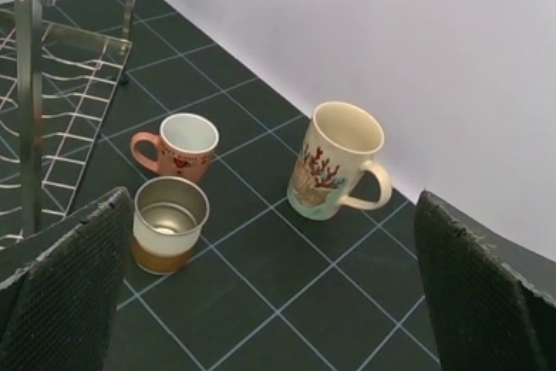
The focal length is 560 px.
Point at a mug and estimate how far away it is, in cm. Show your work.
Location: (347, 130)
Opposite edges: (326, 102), (341, 205)
Apparent span = √((341 − 326)² + (205 − 102)²) = 104 px
True span ≈ 13.2 cm
Depth = focal length × true span ÷ apparent span = 560 × 13.2 ÷ 104 = 71.1 cm
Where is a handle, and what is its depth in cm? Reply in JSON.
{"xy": [367, 167], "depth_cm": 66.1}
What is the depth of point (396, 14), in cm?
75.4
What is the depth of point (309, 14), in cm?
84.5
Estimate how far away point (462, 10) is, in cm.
69.5
